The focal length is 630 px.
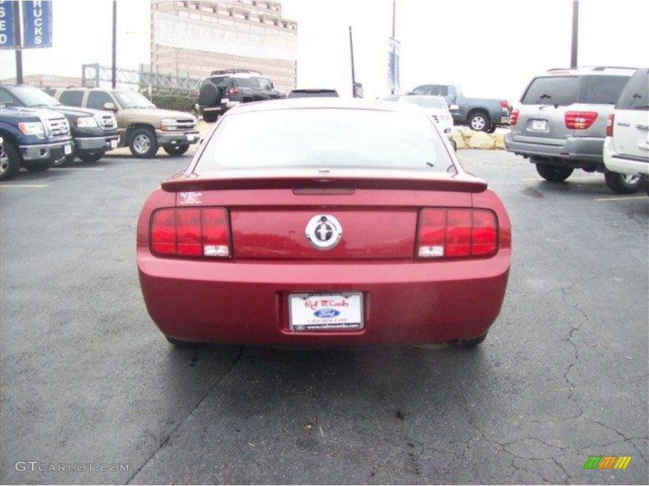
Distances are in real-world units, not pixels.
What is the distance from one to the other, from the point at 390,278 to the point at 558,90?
8991 millimetres

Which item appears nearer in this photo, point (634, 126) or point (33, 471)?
point (33, 471)

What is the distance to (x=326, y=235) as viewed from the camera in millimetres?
2861

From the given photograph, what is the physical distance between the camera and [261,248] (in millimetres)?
2891

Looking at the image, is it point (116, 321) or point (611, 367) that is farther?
point (116, 321)

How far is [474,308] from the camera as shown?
9.80 ft

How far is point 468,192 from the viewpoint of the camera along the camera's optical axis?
3055 mm

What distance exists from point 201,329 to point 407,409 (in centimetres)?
109

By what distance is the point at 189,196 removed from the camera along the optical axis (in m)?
3.01

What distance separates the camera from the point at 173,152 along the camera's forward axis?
1738 centimetres

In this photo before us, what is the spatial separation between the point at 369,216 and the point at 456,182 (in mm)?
473

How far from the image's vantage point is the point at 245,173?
122 inches

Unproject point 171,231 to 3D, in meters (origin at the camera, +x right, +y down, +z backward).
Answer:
(-0.74, -0.06, -3.01)

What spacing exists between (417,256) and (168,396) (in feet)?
4.87

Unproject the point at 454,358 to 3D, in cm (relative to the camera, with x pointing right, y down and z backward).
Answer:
(78, 69, -375)

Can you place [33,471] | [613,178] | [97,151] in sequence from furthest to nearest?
[97,151], [613,178], [33,471]

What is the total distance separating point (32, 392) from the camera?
3.29 m

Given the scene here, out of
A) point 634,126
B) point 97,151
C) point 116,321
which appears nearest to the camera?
point 116,321

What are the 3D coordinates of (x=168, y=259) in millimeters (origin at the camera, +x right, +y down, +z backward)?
(-750, 81, -3016)

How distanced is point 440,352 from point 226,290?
1.59 metres

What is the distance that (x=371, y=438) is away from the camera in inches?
112

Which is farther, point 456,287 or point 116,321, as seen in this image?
point 116,321

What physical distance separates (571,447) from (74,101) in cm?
1633
